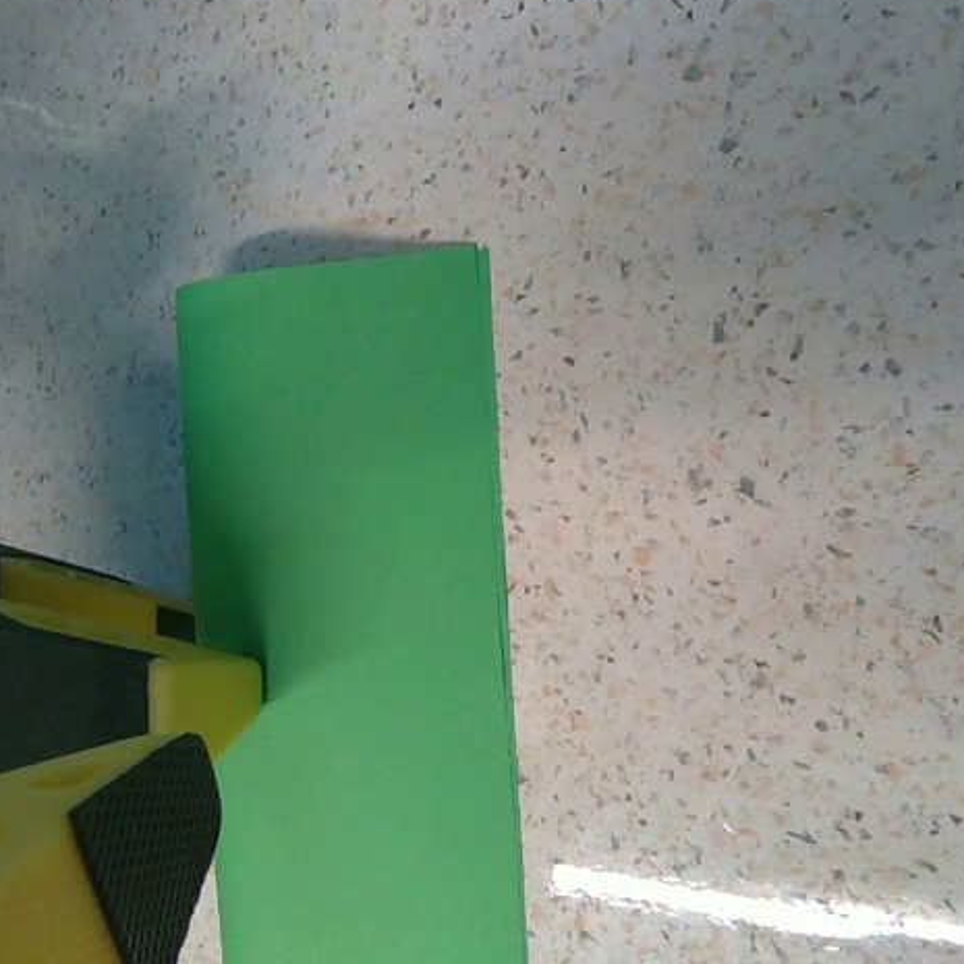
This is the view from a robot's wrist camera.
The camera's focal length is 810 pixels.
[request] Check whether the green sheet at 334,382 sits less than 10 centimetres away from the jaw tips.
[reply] no
